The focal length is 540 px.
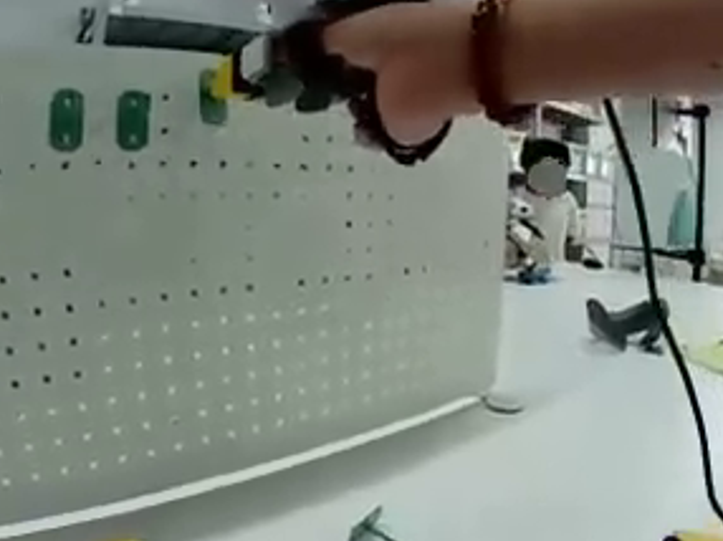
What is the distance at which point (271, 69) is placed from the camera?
11.33 inches

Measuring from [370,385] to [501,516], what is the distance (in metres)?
0.200

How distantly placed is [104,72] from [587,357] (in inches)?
32.12

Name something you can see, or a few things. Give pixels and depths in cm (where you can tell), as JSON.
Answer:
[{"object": "white pegboard", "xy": [132, 286], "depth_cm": 38.4}, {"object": "black cable", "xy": [686, 377]}]

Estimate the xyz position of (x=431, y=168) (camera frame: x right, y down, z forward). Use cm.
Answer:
(7.3, -10.9, 56.0)

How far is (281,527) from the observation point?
0.391m

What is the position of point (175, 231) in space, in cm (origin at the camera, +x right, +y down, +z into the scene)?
(-14.5, -3.1, 40.0)

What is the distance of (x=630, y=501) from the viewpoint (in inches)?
15.93

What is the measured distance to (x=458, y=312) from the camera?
2.028 ft

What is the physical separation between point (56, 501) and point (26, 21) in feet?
8.820

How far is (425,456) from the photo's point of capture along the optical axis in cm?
51.7

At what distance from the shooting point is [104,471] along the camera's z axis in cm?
37.9

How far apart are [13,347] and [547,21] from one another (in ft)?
1.261

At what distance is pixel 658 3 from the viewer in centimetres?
14.6

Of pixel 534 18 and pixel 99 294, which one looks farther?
pixel 99 294

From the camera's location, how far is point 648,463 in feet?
1.548

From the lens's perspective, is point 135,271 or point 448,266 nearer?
point 135,271

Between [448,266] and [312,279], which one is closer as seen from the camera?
[312,279]
